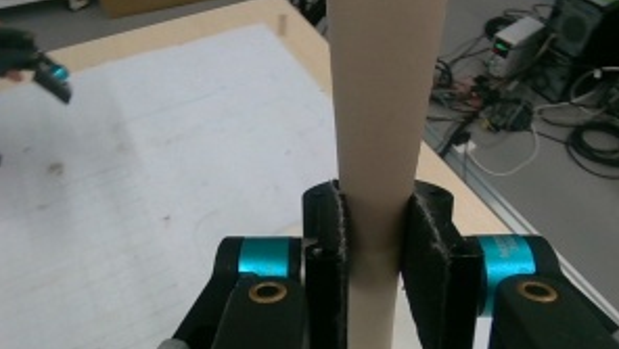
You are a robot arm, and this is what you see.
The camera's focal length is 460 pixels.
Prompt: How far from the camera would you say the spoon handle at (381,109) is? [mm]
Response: about 77 mm

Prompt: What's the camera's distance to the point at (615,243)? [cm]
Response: about 121.3 cm

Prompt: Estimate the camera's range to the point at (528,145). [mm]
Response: about 1464 mm

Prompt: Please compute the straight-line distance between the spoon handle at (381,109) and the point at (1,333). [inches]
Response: about 17.8 in

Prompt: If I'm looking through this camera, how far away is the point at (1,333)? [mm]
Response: about 396 mm

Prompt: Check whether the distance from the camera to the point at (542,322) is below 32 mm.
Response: no

